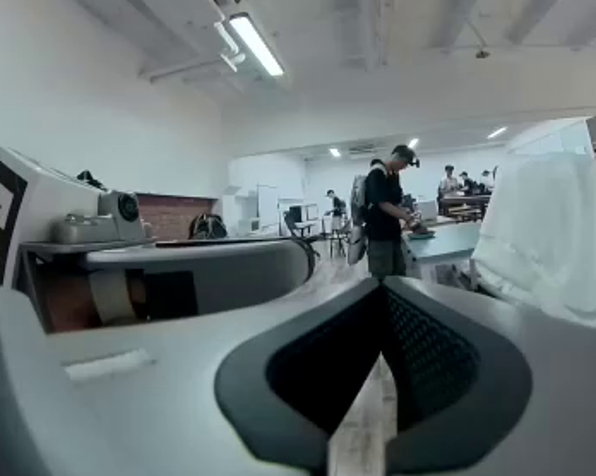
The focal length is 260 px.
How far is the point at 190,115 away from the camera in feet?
11.97

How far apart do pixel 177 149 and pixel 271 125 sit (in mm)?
1582

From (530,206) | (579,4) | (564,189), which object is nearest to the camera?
(564,189)

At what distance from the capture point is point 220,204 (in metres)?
4.54

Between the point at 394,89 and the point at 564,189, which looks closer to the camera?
the point at 564,189

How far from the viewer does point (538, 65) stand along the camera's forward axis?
2557mm

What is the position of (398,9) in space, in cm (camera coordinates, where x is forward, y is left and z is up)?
(221.6, -109.2, 280.9)

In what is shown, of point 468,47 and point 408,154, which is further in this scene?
point 468,47

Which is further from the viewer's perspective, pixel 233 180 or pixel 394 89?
pixel 233 180

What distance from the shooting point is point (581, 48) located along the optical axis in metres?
1.92

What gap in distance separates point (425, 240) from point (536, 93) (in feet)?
13.22

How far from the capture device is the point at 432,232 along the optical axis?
6.867ft

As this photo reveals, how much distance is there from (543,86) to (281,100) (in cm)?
487.6

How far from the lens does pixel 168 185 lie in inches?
137.03

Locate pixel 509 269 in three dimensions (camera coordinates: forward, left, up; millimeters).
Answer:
(398, -385, -88)

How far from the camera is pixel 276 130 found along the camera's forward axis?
423.4 cm

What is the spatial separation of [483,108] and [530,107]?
96.4 centimetres

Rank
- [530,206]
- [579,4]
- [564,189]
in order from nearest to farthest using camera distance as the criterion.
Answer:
[564,189]
[530,206]
[579,4]

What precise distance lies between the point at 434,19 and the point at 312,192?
14.656 feet

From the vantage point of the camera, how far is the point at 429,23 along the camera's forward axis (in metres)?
2.42

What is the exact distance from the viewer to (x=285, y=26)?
102.25 inches

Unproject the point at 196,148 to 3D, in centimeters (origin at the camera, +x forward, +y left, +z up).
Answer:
(388.0, 160.2, 126.8)

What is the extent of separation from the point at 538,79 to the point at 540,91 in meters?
0.24
